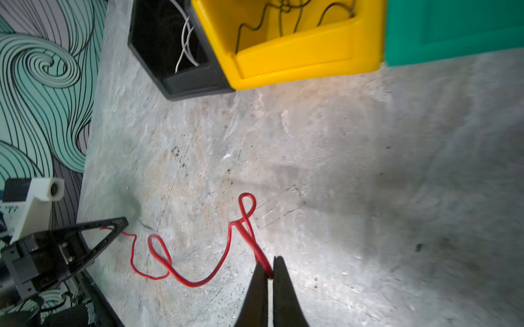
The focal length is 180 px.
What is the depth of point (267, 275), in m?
0.085
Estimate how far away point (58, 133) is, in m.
0.527
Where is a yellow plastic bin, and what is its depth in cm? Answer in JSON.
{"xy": [341, 47], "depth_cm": 11.0}
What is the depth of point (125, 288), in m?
0.322
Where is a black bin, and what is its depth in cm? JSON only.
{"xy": [157, 21], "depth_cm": 21.5}
